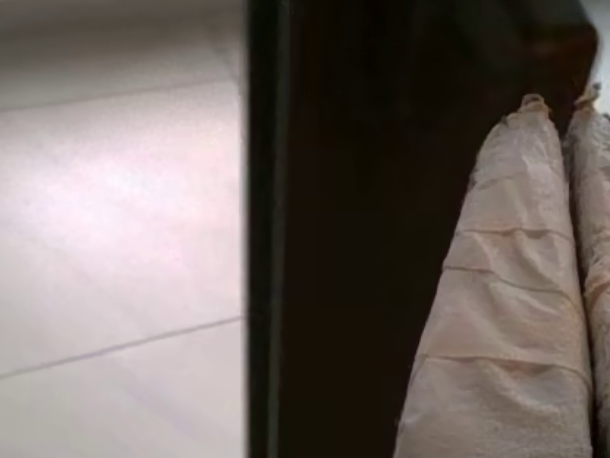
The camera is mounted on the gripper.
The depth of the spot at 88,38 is 7 feet.
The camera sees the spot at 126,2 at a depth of 7 feet.
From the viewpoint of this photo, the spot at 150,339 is 5 feet away.
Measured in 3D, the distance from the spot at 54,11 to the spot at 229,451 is 3 feet.
